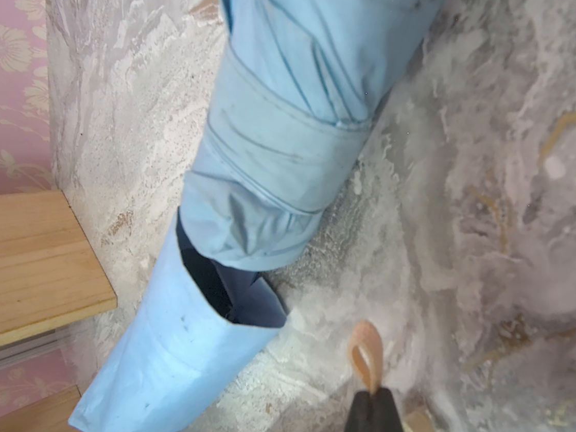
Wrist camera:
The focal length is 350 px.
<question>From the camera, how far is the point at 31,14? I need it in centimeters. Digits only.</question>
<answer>45.8</answer>
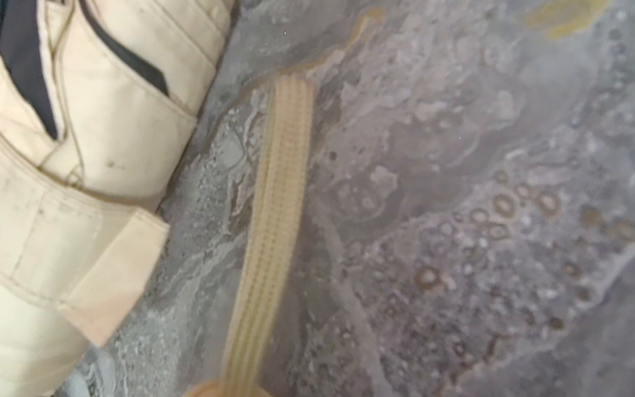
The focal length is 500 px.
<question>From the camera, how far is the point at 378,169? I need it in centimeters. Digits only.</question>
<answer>11.5</answer>
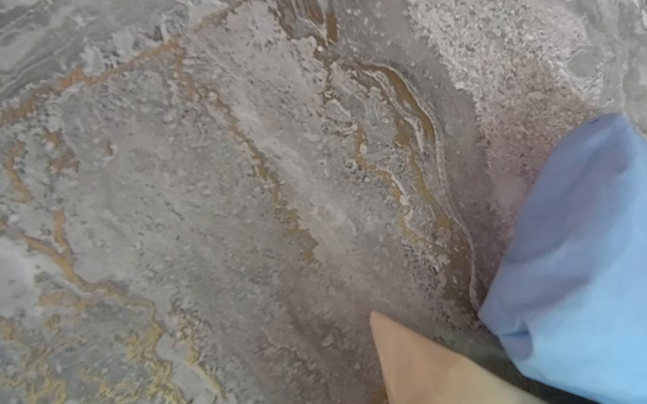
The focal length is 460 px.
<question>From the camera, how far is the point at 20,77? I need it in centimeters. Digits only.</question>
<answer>14.5</answer>
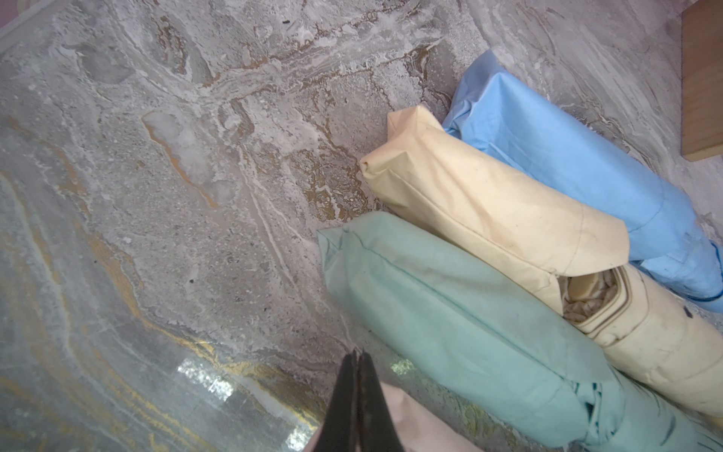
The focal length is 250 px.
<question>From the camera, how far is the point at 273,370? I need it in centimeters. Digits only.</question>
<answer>14.3</answer>
